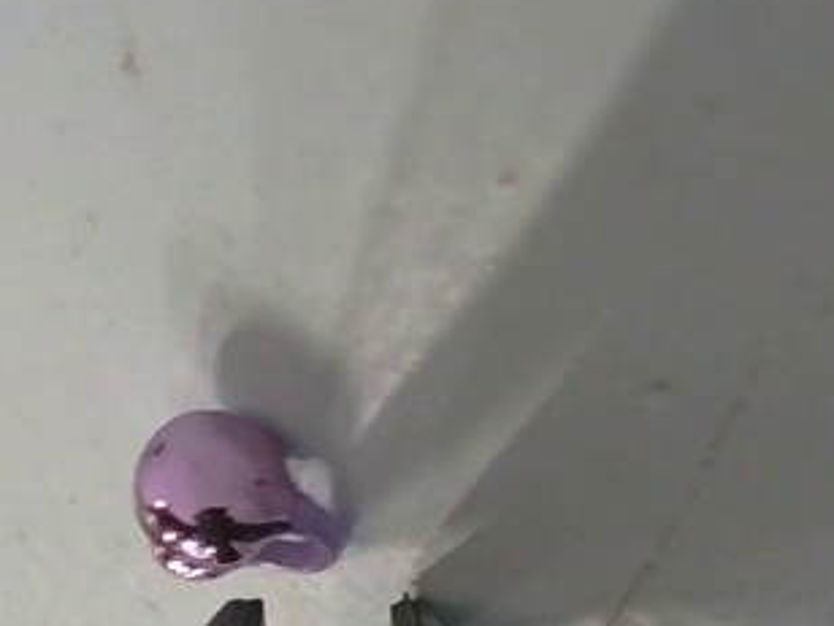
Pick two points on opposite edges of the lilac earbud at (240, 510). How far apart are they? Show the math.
Physical size ~ 1.8 cm
Opposite edges: (233, 416), (244, 564)
Apparent size = sqrt((244 - 233)**2 + (564 - 416)**2) = 148 px
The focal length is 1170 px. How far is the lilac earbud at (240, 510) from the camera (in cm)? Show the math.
Distance from the camera = focal length * physical size / apparent size = 1170 * 1.8 / 148 = 14.2 cm
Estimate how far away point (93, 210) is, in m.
0.131
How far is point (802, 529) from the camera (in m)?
0.102
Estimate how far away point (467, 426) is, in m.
0.119
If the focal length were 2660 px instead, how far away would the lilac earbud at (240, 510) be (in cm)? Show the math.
Distance from the camera = focal length * physical size / apparent size = 2660 * 1.8 / 148 = 32.4 cm
